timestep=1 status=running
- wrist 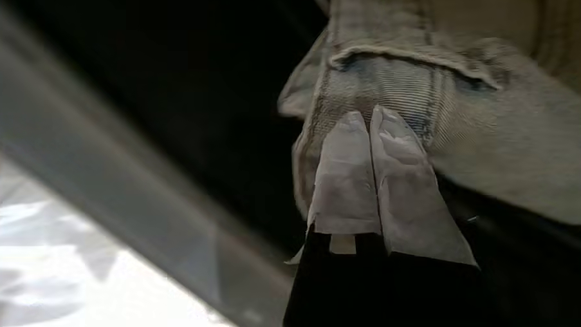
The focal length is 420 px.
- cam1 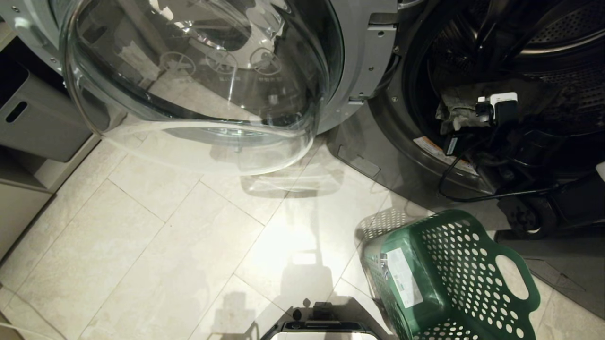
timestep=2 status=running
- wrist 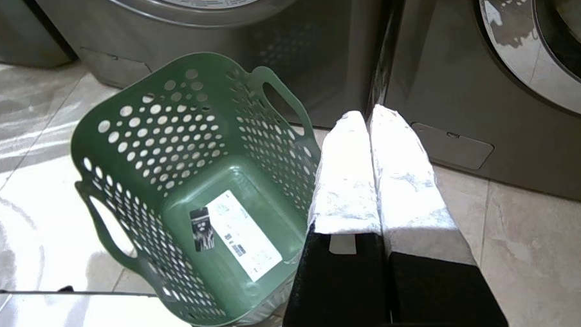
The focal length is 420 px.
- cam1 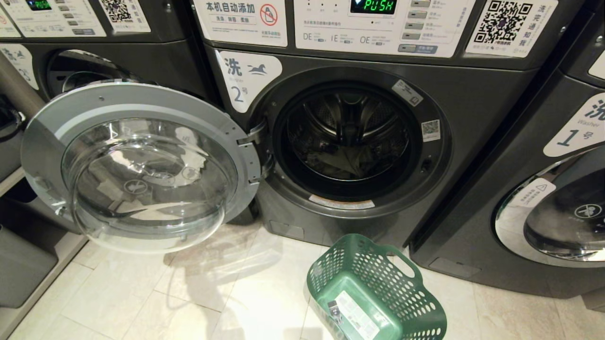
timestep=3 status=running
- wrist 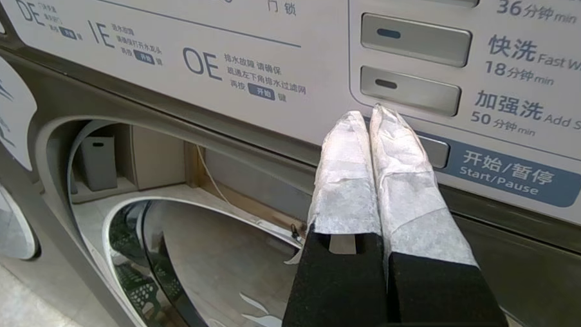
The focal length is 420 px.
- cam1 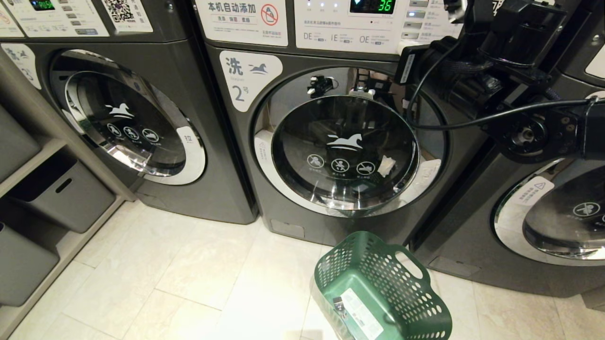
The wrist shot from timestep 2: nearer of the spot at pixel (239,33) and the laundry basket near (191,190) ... the spot at pixel (239,33)
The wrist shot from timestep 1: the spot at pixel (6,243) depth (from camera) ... 527 millimetres
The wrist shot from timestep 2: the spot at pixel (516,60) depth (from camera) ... 547 millimetres
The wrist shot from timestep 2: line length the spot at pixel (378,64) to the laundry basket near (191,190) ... 478 millimetres
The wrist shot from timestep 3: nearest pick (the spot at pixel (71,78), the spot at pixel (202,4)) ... the spot at pixel (202,4)
